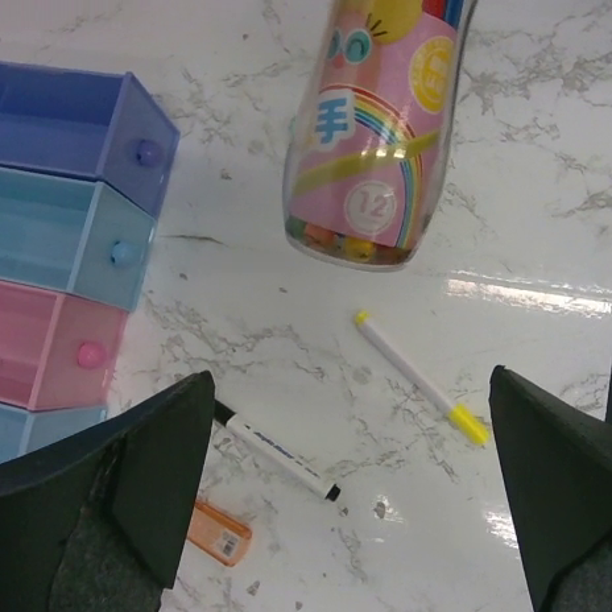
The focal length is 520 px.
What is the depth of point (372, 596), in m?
0.348
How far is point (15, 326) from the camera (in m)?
0.399
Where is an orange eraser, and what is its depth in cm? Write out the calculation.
Location: (214, 533)
Opposite edges: (206, 551), (228, 515)
Size in pixels = sqrt((228 - 206)^2 + (551 - 515)^2) = 42 px
Physical size: about 2.7 cm
Depth = focal length * physical size / size in pixels = 520 * 2.7 / 42 = 33.4 cm
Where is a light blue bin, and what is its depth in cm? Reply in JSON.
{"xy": [12, 224], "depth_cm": 41.2}
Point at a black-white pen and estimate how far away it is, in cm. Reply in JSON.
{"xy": [232, 421], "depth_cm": 36.4}
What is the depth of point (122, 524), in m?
0.091
